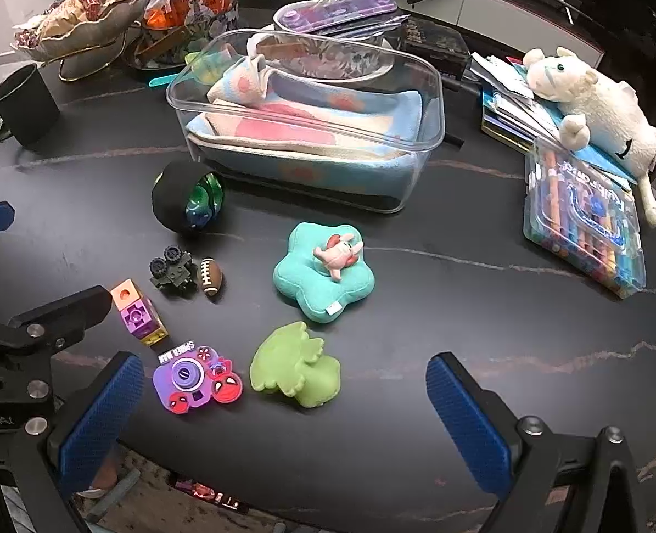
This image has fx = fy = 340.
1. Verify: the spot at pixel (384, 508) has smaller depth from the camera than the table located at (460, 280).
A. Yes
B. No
A
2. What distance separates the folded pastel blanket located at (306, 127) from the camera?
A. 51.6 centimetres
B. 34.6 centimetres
B
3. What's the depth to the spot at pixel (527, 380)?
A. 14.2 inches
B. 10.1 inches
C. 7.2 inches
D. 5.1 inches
B
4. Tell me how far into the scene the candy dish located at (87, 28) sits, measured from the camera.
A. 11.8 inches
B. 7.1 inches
A
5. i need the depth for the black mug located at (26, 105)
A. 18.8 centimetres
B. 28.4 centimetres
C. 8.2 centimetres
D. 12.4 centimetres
B
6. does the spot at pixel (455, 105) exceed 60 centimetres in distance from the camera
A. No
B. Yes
A
